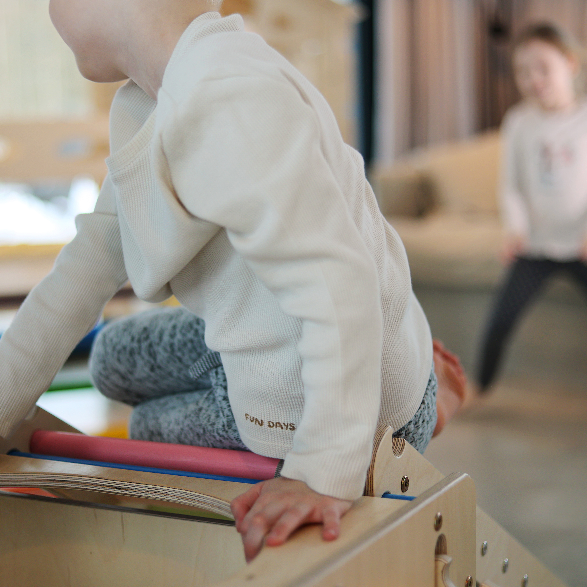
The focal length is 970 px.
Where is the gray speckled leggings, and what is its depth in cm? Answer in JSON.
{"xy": [188, 383], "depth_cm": 78.1}
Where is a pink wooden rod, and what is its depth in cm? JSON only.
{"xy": [154, 455], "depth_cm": 70.3}
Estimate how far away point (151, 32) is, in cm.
62.8
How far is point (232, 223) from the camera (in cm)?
57.6
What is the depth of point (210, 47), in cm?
59.2
